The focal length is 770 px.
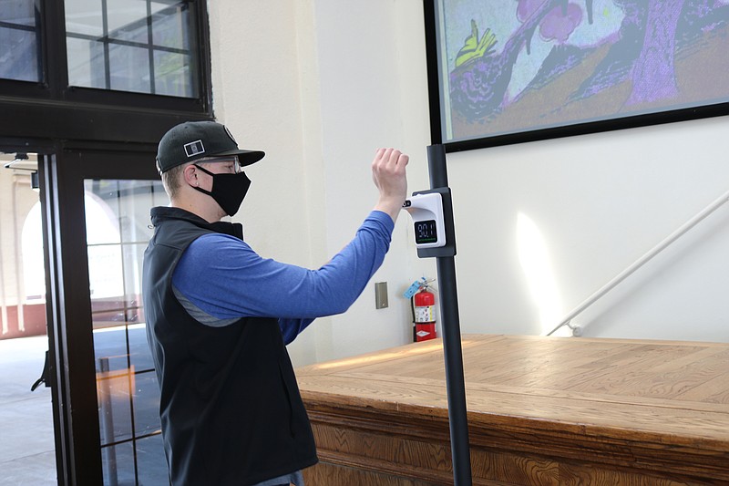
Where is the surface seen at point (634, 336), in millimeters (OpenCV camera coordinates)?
(1191, 414, 3393)

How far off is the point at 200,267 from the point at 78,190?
1.63 metres

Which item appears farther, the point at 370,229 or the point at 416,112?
the point at 416,112

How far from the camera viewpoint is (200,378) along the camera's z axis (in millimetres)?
1438

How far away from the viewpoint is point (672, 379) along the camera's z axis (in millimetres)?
1974

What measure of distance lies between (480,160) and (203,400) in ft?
8.85

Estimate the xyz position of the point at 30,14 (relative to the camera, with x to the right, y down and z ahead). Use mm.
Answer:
(-1213, -830, 2795)

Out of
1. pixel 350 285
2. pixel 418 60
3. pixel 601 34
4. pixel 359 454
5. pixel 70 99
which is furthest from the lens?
pixel 418 60

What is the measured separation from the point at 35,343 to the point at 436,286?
37.3 ft

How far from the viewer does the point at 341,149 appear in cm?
374

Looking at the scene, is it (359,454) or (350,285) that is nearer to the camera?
(350,285)

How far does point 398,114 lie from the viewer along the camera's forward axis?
4117mm

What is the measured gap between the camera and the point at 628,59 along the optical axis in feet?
11.0

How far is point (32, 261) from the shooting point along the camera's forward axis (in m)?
14.9

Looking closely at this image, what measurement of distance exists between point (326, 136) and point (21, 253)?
1306 centimetres

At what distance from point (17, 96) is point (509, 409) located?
80.6 inches

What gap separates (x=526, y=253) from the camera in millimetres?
3742

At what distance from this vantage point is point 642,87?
10.9 ft

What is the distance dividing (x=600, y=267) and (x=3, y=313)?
43.6ft

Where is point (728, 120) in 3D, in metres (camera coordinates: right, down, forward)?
(1.46, -0.49, 3.10)

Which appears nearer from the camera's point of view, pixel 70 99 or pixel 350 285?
pixel 350 285

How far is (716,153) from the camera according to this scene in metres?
3.13

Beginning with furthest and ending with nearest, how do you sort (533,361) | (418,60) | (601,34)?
(418,60) > (601,34) > (533,361)
